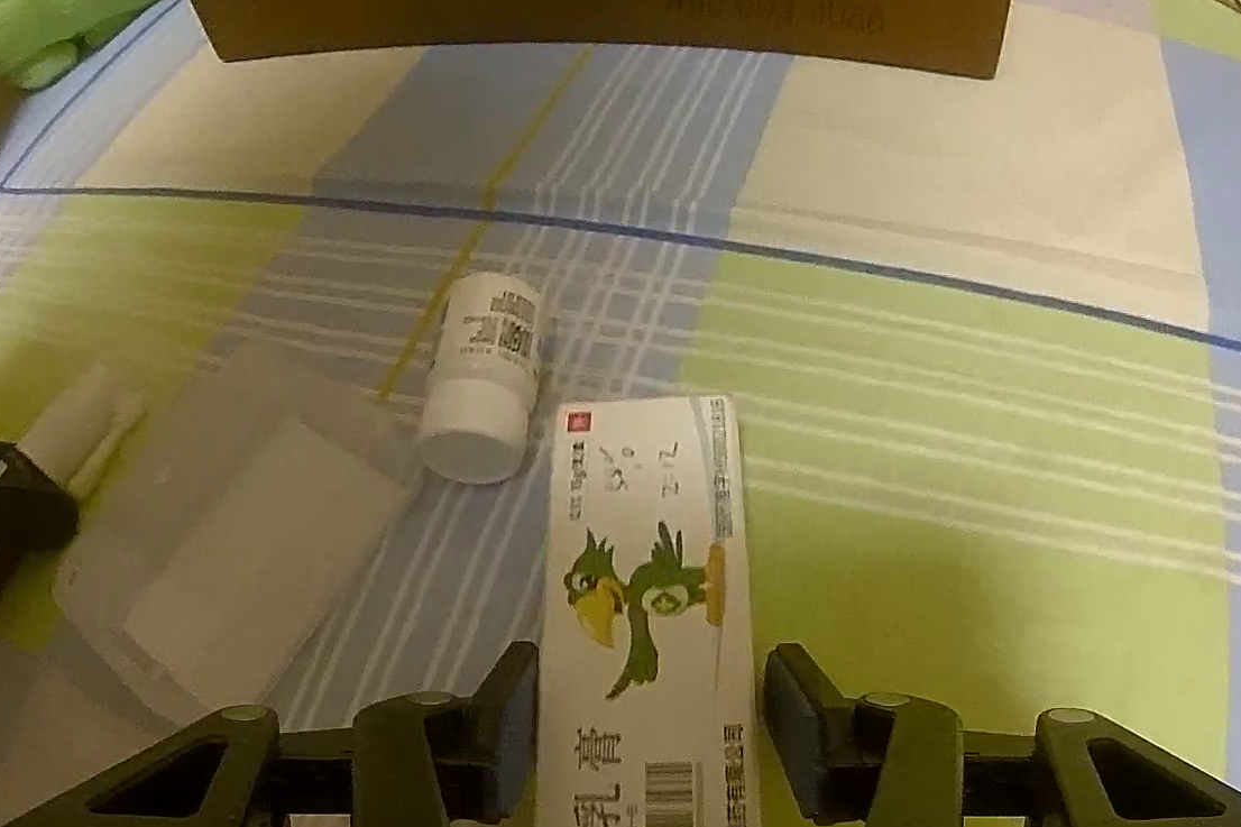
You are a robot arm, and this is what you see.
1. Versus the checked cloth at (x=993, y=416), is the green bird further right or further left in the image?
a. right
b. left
b
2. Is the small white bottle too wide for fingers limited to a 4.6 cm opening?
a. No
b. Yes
a
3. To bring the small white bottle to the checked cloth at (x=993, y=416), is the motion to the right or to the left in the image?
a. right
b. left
a
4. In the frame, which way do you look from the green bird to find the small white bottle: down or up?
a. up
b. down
a
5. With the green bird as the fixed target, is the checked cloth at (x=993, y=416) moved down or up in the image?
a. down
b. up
a
